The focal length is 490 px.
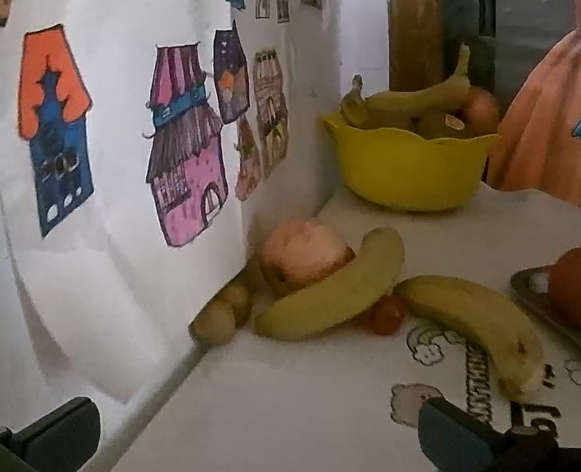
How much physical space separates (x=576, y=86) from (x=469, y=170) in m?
0.459

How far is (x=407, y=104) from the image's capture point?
0.552 metres

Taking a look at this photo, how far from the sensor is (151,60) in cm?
23.4

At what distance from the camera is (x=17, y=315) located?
0.168 m

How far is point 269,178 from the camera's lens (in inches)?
15.75

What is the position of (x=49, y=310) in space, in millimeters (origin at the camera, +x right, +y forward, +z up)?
(-93, 175, -28)

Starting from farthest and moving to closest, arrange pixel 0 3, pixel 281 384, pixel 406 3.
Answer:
pixel 406 3
pixel 281 384
pixel 0 3

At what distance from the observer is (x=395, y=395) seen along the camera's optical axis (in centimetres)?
27.3

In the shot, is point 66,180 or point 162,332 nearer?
point 66,180

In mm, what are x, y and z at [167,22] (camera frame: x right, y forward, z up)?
(-64, 241, 116)

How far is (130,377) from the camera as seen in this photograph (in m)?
0.194

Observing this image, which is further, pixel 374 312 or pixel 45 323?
pixel 374 312

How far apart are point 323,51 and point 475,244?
0.296 meters

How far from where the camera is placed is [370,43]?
0.664 meters

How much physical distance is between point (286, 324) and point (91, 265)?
15.0 cm

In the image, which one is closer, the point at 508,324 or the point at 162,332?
the point at 162,332

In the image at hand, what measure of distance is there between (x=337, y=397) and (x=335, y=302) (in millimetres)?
67

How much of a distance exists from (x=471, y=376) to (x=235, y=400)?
5.81 inches

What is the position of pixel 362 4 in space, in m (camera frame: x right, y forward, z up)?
(0.105, 0.645, 0.331)

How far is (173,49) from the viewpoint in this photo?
0.251 m

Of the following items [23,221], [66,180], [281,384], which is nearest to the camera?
[23,221]

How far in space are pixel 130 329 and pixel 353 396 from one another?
135 mm

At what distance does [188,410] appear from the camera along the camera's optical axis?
0.257 m
